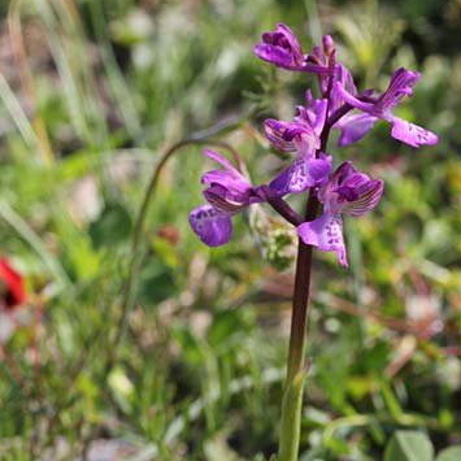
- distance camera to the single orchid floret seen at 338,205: 312 millimeters
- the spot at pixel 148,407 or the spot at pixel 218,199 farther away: The spot at pixel 148,407
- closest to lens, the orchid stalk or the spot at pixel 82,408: The orchid stalk
